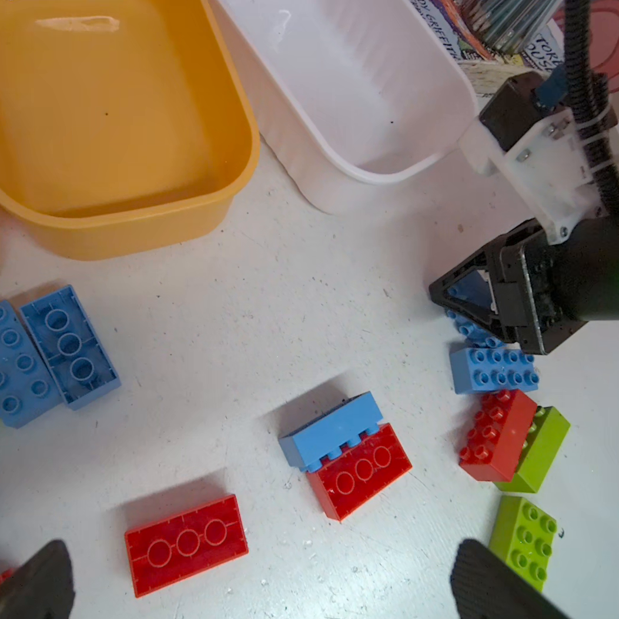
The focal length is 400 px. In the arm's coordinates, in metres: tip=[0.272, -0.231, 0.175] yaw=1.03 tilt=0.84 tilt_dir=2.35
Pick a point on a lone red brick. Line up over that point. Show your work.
Lone red brick: pixel (186, 545)
Going straight down, the gripper lands at: (193, 523)
Error right in the image: about -0.004 m
Error up in the image: about -0.011 m
Image right, in the arm's axes = (cos(yaw), sin(yaw)) = (cos(1.03), sin(1.03)) = (0.515, 0.857)
Image up, in the arm's axes = (-sin(yaw), cos(yaw)) = (-0.857, 0.515)
Move = error right * image right + error up * image up = -0.004 * (0.515, 0.857) + (-0.011) * (-0.857, 0.515) = (0.007, -0.009) m
Target = tip + move = (0.272, -0.231) + (0.007, -0.009) = (0.279, -0.240) m
Distance to move = sqrt(0.007^2 + (-0.009)^2) = 0.011 m
Lined up before the move (within 0.02 m)? 0.011 < 0.02, so yes
